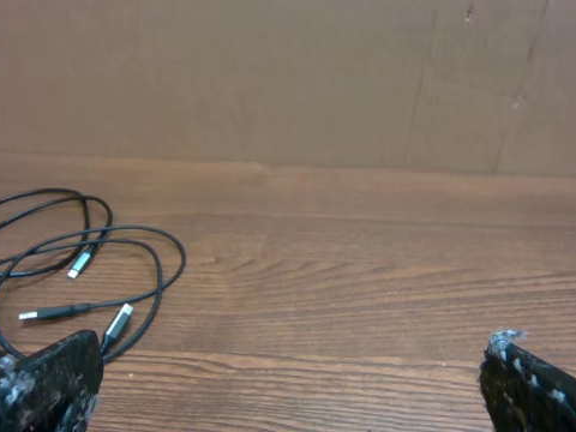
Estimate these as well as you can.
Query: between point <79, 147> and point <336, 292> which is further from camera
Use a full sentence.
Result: Seen from the camera, of point <79, 147> and point <336, 292> the further one is point <79, 147>.
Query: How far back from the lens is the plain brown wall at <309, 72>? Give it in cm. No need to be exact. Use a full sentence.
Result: Seen from the camera, the plain brown wall at <309, 72> lies at a depth of 55 cm.
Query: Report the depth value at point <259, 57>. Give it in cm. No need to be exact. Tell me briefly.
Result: Point <259, 57> appears at a camera distance of 55 cm.
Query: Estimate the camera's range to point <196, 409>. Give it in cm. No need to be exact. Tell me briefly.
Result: The z-distance from the camera to point <196, 409> is 26 cm.
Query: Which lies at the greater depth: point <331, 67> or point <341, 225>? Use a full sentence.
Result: Checking point <331, 67> against point <341, 225>, the farther from the camera turns out to be point <331, 67>.
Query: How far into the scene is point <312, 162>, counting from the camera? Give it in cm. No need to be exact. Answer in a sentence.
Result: The distance between the camera and point <312, 162> comes out to 62 cm.
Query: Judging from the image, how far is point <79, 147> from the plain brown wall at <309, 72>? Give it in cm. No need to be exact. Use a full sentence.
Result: The real-world distance between point <79, 147> and the plain brown wall at <309, 72> is approximately 38 cm.
